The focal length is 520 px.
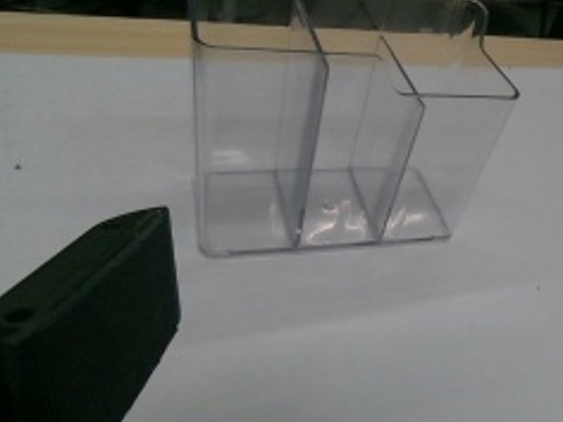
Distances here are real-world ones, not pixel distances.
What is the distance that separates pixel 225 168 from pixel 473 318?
129 mm

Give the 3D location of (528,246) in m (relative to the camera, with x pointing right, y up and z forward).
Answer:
(0.133, -0.019, 0.263)

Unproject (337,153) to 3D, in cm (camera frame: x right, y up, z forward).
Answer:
(2.4, 2.4, 21.9)

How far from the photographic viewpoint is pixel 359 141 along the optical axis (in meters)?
0.217

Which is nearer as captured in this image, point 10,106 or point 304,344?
point 304,344

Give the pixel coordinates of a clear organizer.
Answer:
(339, 120)

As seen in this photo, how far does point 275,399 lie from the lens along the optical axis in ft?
0.634

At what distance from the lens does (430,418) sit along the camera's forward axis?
0.625ft

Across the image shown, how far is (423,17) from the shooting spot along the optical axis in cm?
24.2

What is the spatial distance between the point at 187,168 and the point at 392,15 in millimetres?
130

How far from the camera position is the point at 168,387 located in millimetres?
195

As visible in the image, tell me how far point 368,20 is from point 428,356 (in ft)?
0.512

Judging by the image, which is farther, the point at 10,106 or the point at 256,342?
the point at 10,106

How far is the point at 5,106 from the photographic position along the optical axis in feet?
1.011

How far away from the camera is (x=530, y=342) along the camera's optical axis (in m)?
0.219

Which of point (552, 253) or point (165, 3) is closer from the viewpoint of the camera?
point (552, 253)

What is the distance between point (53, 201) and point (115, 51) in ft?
0.597

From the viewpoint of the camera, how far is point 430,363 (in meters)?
0.208
